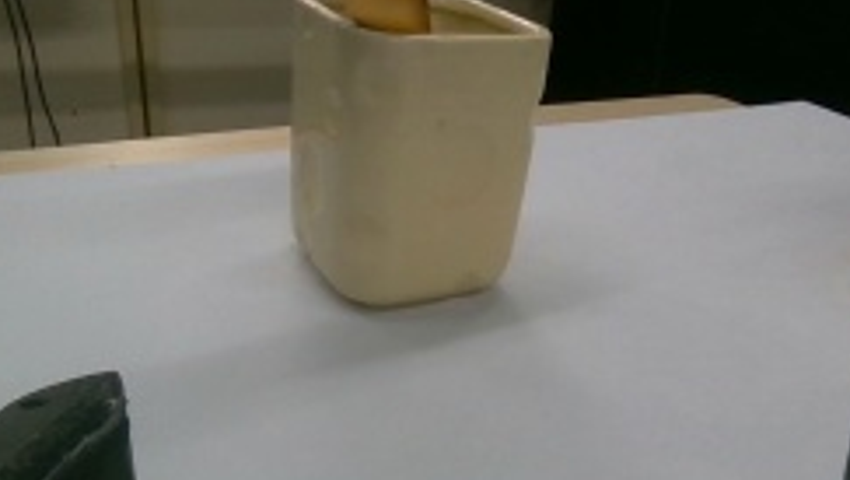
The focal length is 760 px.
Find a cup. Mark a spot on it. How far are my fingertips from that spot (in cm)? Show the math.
Where the fingertips would meet: at (478, 400), depth ~ 11.4 cm
Cup: at (414, 103), depth ~ 26.3 cm
Forward = object depth - fingertip depth = 26.3 - 11.4 = 14.9 cm
Right of the fingertips ~ -0.9 cm
Down from the fingertips ~ -9.3 cm
Total distance = sqrt(forward**2 + right**2 + down**2) = sqrt(14.9**2 + (-0.9)**2 + (-9.3)**2) = 17.6 cm
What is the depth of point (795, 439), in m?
0.27
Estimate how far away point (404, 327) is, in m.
0.31
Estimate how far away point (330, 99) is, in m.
0.27
